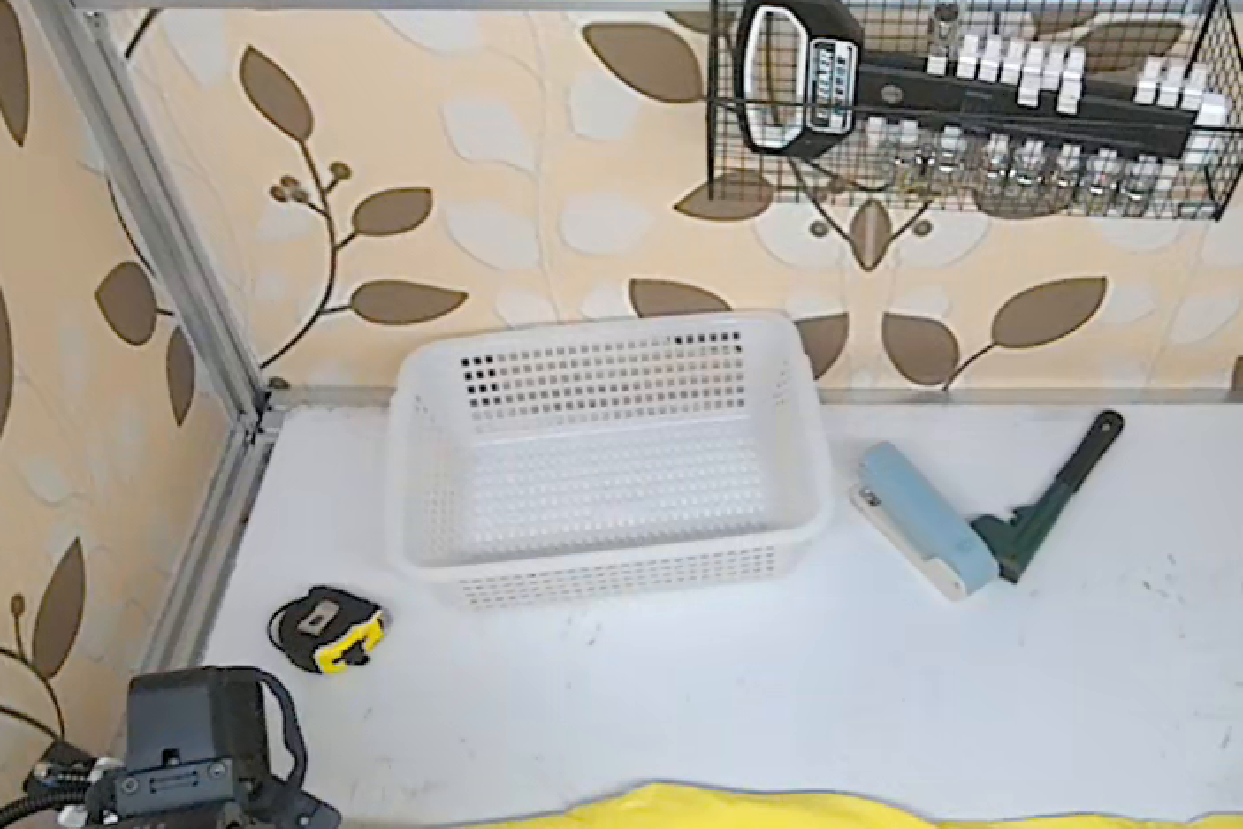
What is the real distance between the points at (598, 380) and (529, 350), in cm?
6.6
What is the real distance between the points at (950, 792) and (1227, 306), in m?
0.536
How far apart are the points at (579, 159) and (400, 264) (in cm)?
20.5
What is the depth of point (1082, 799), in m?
0.955
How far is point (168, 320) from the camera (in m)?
1.152
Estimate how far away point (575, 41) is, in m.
0.989
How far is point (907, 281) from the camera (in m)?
1.163
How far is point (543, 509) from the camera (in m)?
1.147
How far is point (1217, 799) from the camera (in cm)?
96.1
